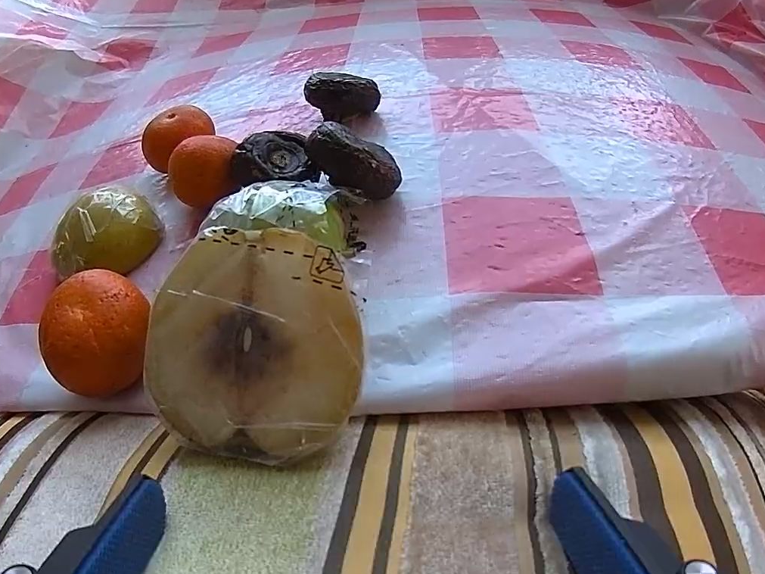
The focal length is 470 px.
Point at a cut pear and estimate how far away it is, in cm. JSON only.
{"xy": [253, 340], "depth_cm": 11.6}
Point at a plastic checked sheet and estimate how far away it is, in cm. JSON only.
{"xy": [640, 114], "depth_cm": 21.5}
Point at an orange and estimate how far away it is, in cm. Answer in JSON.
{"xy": [94, 319], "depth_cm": 13.3}
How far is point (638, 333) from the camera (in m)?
0.136
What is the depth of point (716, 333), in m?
0.129
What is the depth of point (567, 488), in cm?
9.9
